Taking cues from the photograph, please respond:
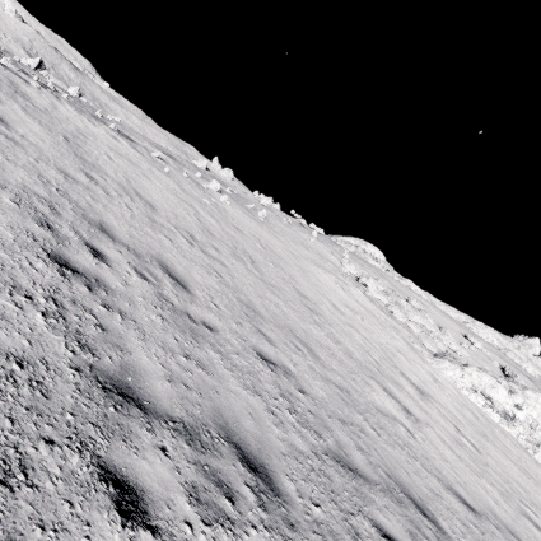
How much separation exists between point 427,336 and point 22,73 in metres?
21.9

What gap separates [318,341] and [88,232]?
23.1ft

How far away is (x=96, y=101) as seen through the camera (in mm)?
71777

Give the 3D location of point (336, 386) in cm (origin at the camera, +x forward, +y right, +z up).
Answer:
(965, 143, -256)

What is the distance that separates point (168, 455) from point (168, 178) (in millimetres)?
13521

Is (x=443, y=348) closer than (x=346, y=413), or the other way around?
(x=346, y=413)

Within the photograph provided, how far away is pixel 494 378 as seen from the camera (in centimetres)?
1937

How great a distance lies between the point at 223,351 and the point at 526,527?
938 centimetres

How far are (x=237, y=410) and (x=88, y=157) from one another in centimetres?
874

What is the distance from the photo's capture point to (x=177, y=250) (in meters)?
9.57

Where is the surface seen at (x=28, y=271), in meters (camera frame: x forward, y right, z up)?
(4.59, -2.89, -0.01)

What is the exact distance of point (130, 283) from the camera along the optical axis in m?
6.36

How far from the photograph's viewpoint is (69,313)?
452 centimetres

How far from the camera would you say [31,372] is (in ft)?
11.2

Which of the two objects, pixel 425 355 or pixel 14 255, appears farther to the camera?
pixel 425 355

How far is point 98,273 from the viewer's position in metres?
5.85

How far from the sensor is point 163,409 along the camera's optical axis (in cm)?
442

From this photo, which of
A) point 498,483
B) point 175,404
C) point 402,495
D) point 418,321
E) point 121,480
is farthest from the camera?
point 418,321

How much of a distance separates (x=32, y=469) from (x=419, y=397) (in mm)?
13277

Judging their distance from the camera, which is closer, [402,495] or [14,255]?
[14,255]

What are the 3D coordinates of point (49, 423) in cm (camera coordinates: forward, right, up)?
(315, -175, -119)

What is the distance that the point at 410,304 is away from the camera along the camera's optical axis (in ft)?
78.3

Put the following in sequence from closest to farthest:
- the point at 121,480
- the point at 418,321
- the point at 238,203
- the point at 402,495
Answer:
the point at 121,480 < the point at 402,495 < the point at 238,203 < the point at 418,321
